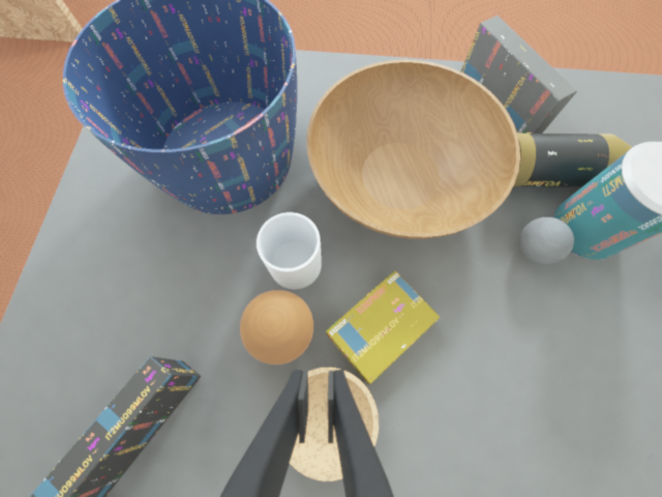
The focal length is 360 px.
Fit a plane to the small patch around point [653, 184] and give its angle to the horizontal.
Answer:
0 deg
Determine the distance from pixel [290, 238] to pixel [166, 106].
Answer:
21.8 centimetres
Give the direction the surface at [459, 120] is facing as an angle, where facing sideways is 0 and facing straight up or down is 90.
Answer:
43 deg
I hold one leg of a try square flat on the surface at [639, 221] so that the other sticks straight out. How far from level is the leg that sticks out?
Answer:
0 deg
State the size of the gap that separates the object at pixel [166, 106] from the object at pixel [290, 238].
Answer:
4.4 centimetres
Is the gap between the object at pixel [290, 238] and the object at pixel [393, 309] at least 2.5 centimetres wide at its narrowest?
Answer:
Yes
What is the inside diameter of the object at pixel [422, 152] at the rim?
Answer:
20.4 centimetres
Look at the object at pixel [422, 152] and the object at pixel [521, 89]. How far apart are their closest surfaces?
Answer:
5.4 centimetres
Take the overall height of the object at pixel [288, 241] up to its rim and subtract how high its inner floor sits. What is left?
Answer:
6.5 centimetres
